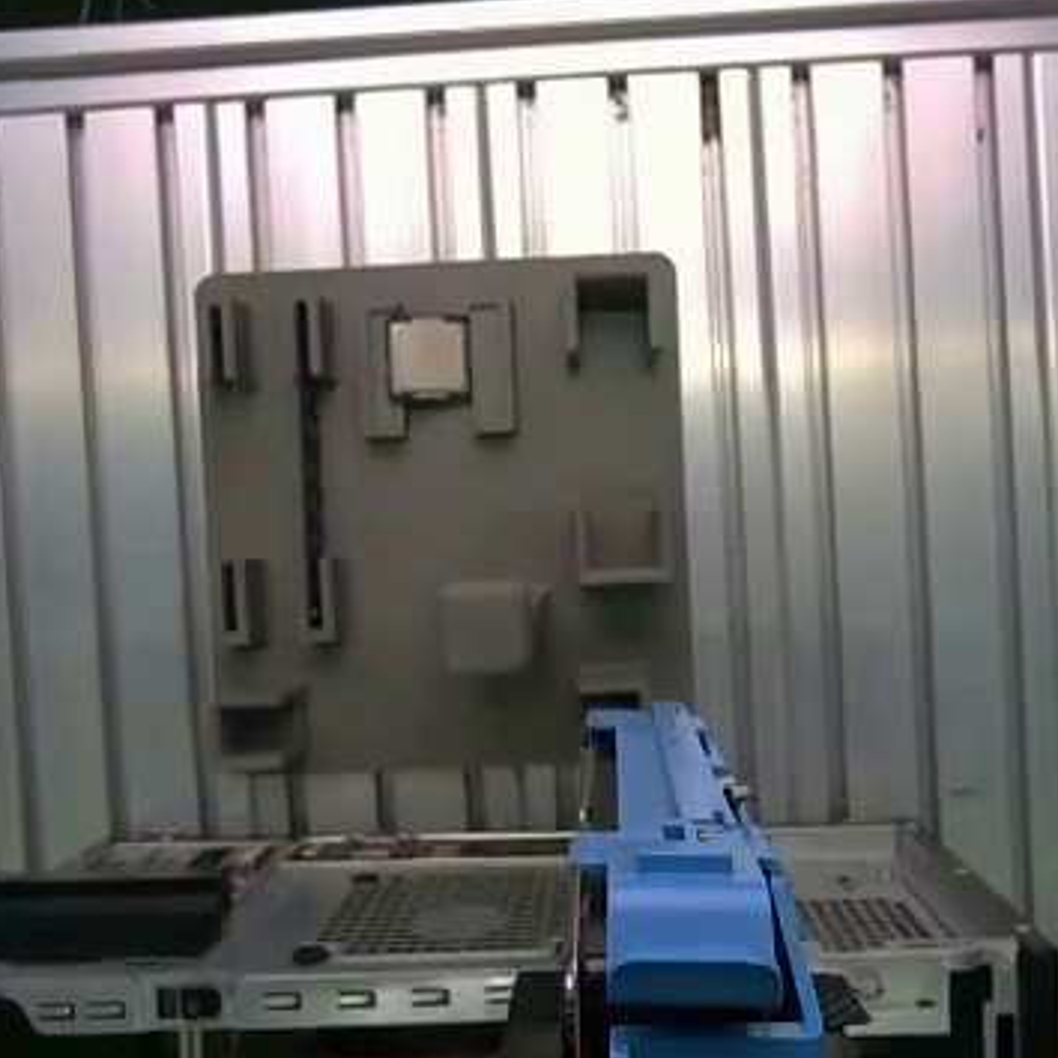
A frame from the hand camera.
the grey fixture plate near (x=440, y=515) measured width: 206 mm
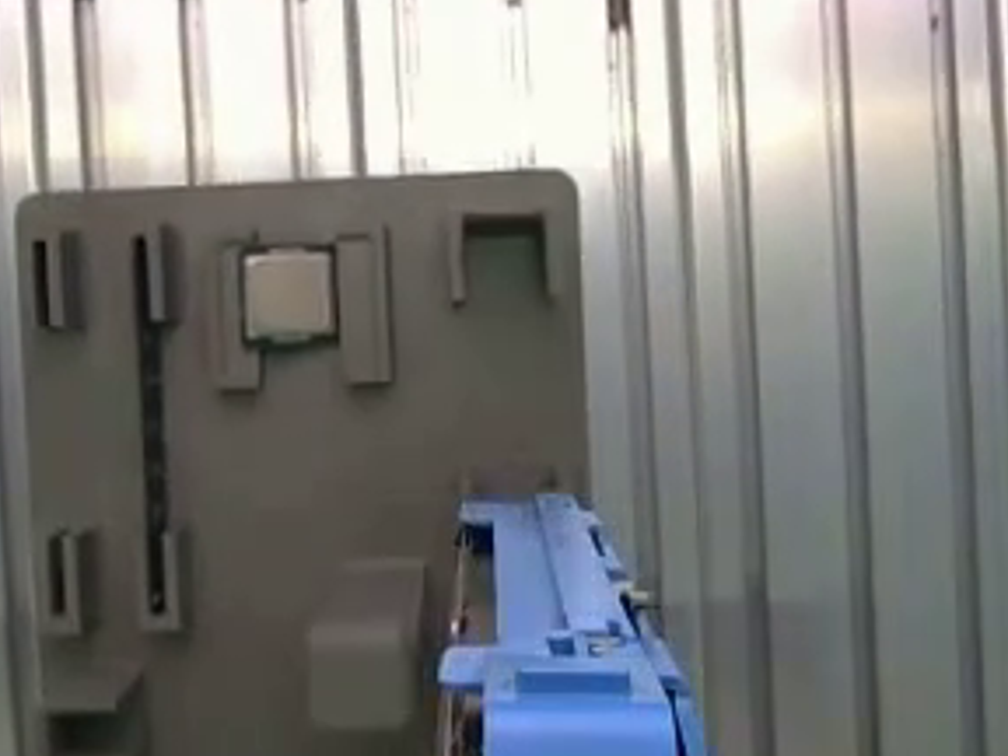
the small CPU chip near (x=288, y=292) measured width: 33 mm
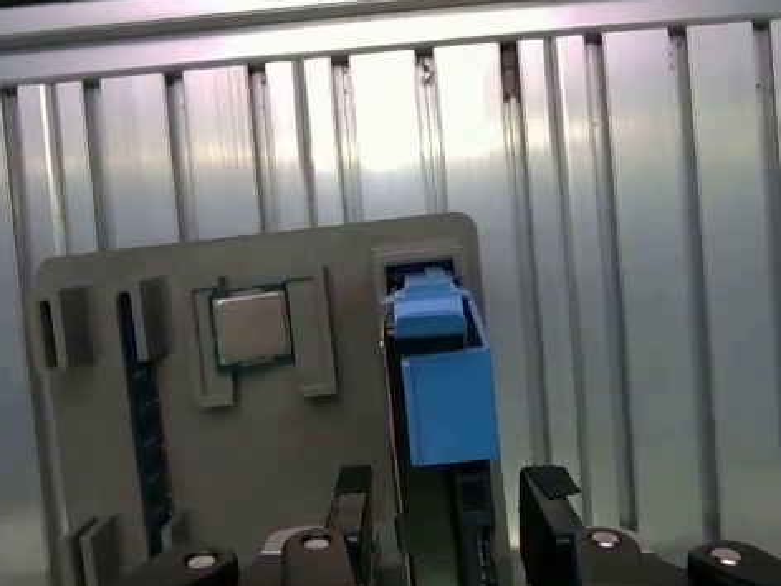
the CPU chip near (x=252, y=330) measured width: 33 mm
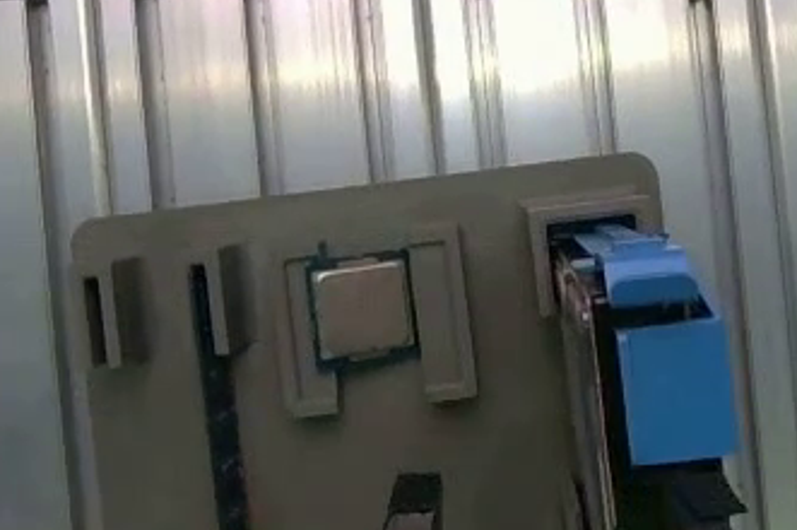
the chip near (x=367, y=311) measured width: 32 mm
